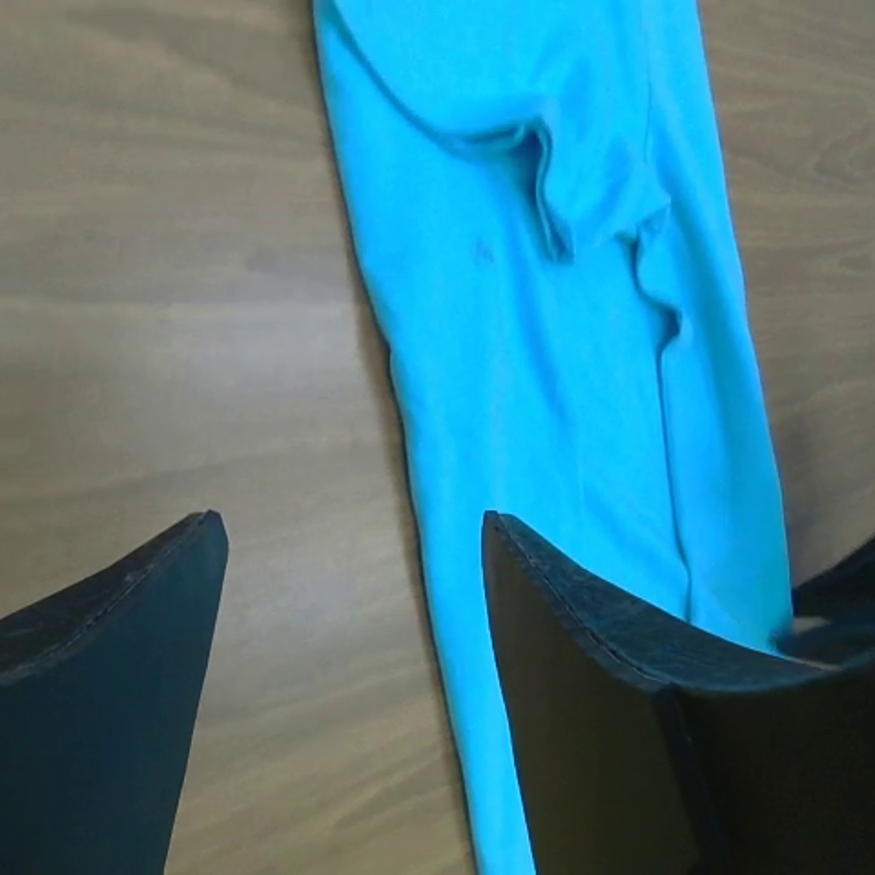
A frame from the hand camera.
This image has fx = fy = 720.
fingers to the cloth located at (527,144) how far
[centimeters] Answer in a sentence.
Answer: Measured at the fingertips, my distance to the cloth is 22.0 cm.
